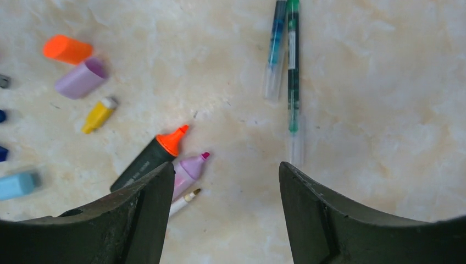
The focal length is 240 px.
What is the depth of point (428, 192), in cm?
20.5
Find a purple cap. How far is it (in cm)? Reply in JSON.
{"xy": [86, 76], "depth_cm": 21.1}
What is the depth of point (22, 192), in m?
0.232
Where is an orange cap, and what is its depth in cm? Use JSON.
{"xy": [65, 49], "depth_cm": 20.1}
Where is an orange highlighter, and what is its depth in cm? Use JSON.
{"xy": [160, 152], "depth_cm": 21.3}
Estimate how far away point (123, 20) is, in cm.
22.1
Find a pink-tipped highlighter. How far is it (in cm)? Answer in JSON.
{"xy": [188, 169], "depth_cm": 21.4}
